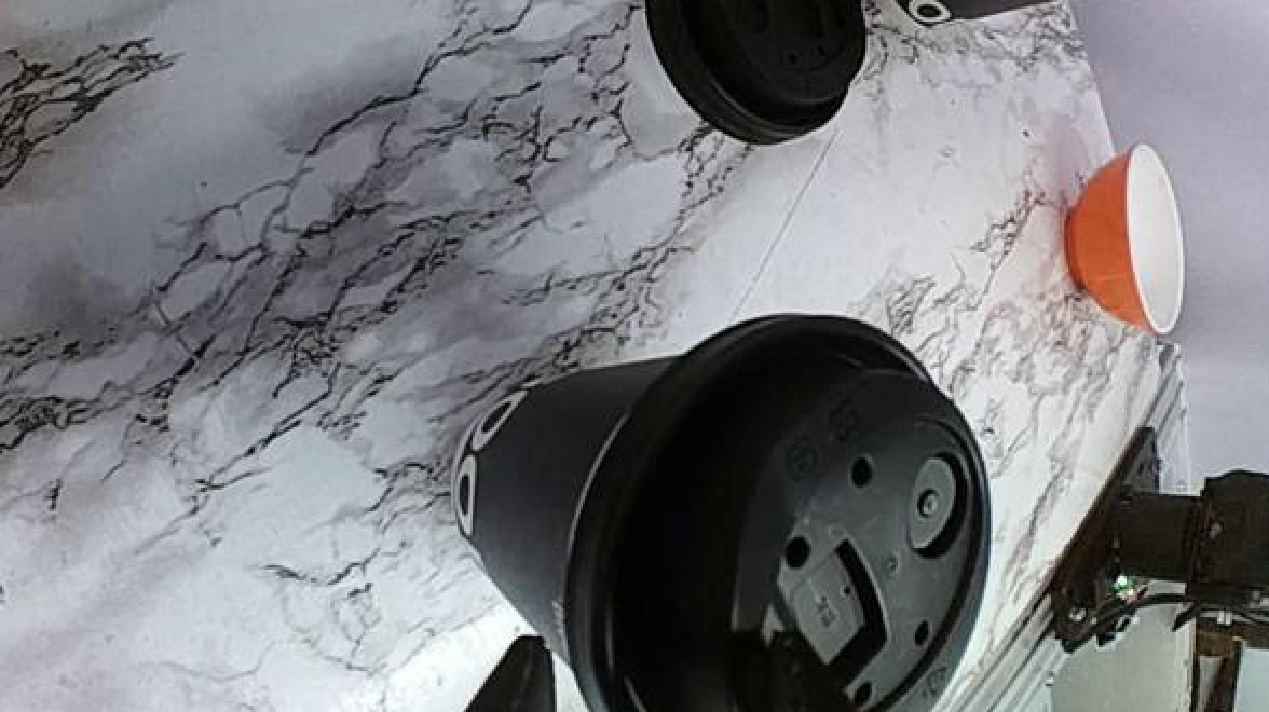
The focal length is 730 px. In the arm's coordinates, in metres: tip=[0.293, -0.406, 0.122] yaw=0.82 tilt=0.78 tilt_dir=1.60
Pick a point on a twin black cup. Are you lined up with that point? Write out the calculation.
Twin black cup: at (670, 510)
Spot straight below the gripper: (659, 664)
Gap right in the picture ≈ 0.002 m
Gap up in the picture ≈ 0.023 m
Picture right, in the arm's axes = (cos(yaw), sin(yaw)) = (cos(0.82), sin(0.82)) = (0.682, 0.731)
Picture up, in the arm's axes = (-sin(yaw), cos(yaw)) = (-0.731, 0.682)
Move = gap right × picture right + gap up × picture up = 0.002 × (0.682, 0.731) + 0.023 × (-0.731, 0.682) = (-0.015, 0.017) m
New position = tip + move = (0.293, -0.406) + (-0.015, 0.017) = (0.278, -0.389) m
Length of the move = √((-0.015)² + 0.017²) = 0.023 m
Lined up (within 0.02 m)? 0.023 ≥ 0.02, so no
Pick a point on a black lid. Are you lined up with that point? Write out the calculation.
Black lid: at (756, 18)
Spot straight below the gripper: (659, 664)
Gap right in the picture ≈ 0.104 m
Gap up in the picture ≈ 0.156 m
Picture right, in the arm's axes = (cos(yaw), sin(yaw)) = (cos(0.82), sin(0.82)) = (0.682, 0.731)
Picture up, in the arm's axes = (-sin(yaw), cos(yaw)) = (-0.731, 0.682)
Move = gap right × picture right + gap up × picture up = 0.104 × (0.682, 0.731) + 0.156 × (-0.731, 0.682) = (-0.043, 0.182) m
New position = tip + move = (0.293, -0.406) + (-0.043, 0.182) = (0.250, -0.224) m
Length of the move = √((-0.043)² + 0.182²) = 0.187 m
Lined up (within 0.02 m)? 0.187 ≥ 0.02, so no
